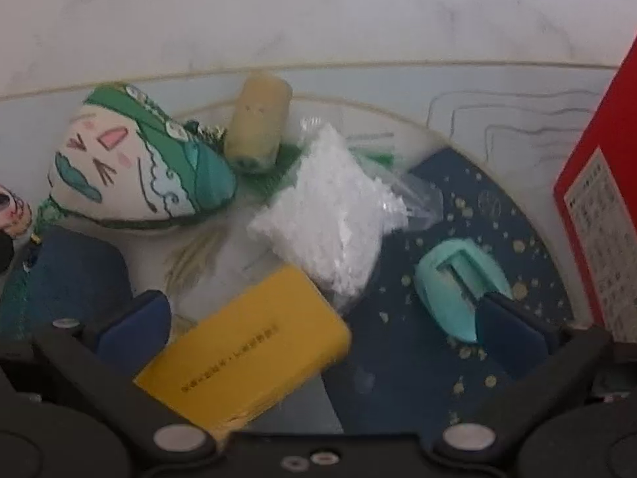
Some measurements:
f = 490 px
Using the yellow box at (248,349) as the anchor, say whether the painted pouch at (133,165) is right or left of it in the image.
Answer: left
Which horizontal direction should the teal clip at (451,283) be moved so that it is in the centre of the image, not off to one side?
Answer: left
If the beige roll at (258,125) were picked up and set down at the teal clip at (451,283), which way would it have moved across the image: left or right?
Answer: right
Could you check if the white packet at (327,211) is to the left or right of the painted pouch at (133,165) in this image?
Answer: right
Picture-wise, is the painted pouch at (133,165) up or down from the teal clip at (451,283)?
Answer: up
Down or up: in the picture, where is the yellow box at (248,349) compared with the beige roll at (258,125)?
Answer: down
